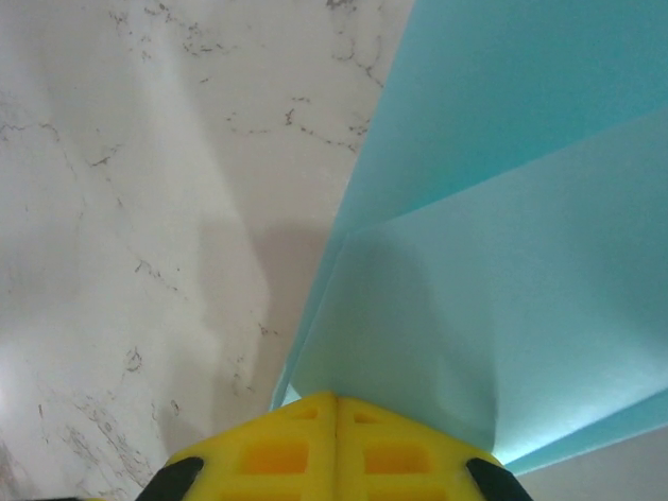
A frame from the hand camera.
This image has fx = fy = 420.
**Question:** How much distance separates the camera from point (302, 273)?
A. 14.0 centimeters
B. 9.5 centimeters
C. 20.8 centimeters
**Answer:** B

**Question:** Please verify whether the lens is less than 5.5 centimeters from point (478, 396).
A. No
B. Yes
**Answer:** A

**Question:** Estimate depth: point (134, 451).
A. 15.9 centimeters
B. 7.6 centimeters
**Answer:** A

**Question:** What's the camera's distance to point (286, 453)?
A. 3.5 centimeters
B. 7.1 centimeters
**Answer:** B

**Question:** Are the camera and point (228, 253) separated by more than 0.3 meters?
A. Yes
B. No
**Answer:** B

